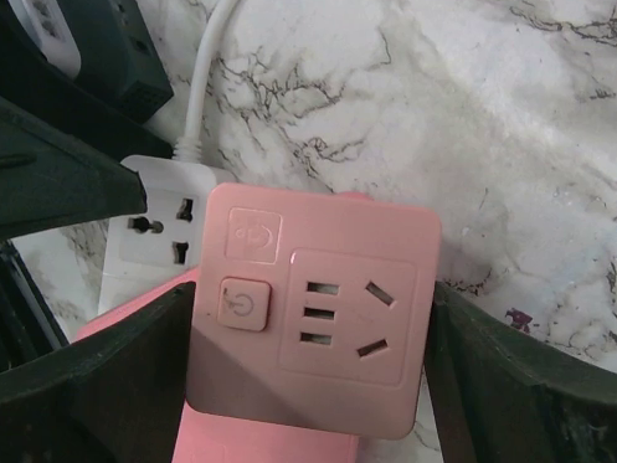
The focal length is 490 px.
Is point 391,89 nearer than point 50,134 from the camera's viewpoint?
No

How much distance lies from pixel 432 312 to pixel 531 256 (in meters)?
0.072

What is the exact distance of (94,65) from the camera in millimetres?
265

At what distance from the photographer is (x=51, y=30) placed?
27.0cm

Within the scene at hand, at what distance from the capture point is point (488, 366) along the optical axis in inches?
3.42

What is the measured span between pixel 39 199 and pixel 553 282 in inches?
7.06

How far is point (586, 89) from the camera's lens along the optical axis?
6.61 inches

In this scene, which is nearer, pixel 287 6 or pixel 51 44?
pixel 287 6

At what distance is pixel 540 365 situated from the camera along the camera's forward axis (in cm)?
8.1

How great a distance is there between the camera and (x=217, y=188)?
118mm

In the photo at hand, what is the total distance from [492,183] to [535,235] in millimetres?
25

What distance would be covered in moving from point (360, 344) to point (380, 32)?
0.486ft

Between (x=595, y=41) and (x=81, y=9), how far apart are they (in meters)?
0.259

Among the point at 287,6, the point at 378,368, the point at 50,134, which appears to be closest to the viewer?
the point at 378,368

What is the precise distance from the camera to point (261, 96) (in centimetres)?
24.1

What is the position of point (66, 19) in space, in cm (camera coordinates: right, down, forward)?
(-13.7, -12.1, 28.0)

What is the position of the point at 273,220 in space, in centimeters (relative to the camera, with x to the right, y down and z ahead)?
(-0.8, -0.3, 11.7)

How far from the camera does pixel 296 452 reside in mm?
180

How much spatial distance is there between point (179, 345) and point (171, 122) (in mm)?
169

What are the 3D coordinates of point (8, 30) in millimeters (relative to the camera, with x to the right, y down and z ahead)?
(-141, -95, 232)

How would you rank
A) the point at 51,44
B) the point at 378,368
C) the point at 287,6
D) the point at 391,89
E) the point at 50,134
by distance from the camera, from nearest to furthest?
the point at 378,368 < the point at 50,134 < the point at 391,89 < the point at 287,6 < the point at 51,44

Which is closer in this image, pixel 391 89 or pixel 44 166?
pixel 44 166

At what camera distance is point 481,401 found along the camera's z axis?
91 mm
